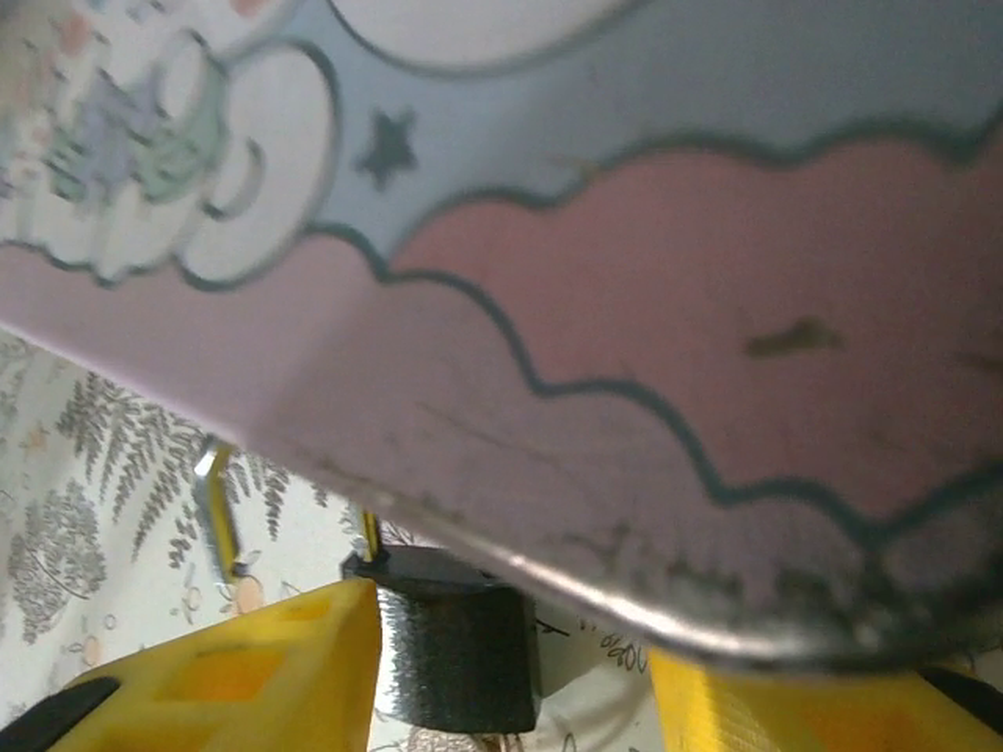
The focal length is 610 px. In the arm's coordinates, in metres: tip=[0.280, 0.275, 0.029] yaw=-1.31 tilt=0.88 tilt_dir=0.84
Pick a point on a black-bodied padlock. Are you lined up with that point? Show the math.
Black-bodied padlock: pixel (458, 665)
Where the gripper would land if lowered straight down: (538, 604)
Offset right in the image ≈ -0.013 m
Offset up in the image ≈ -0.009 m
Image right, in the arm's axes = (cos(yaw), sin(yaw)) = (cos(-1.31), sin(-1.31)) = (0.258, -0.966)
Image up, in the arm's axes = (-sin(yaw), cos(yaw)) = (0.966, 0.258)
Move = offset right × image right + offset up × image up = -0.013 × (0.258, -0.966) + (-0.009) × (0.966, 0.258) = (-0.012, 0.010) m
New position = tip + move = (0.280, 0.275) + (-0.012, 0.010) = (0.268, 0.285) m
Distance to move = √((-0.012)² + 0.010²) = 0.016 m
Lined up (within 0.02 m)? 0.016 < 0.02, so yes
